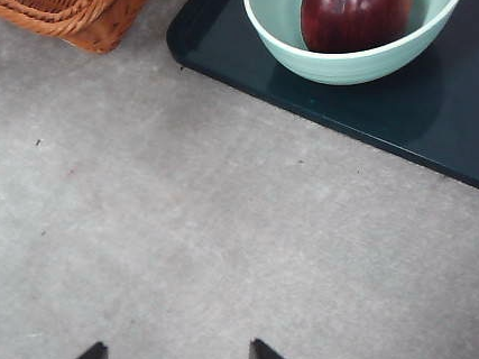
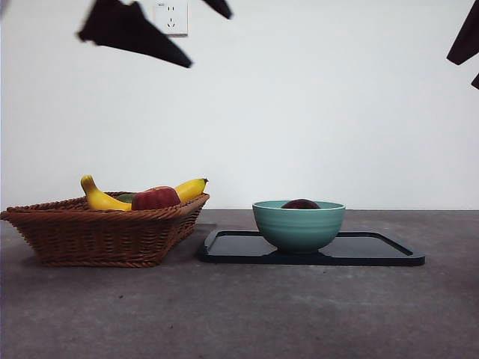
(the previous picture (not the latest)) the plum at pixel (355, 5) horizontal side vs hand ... right
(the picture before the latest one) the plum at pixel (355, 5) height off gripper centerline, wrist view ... up 4 inches
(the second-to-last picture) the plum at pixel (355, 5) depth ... 11 inches
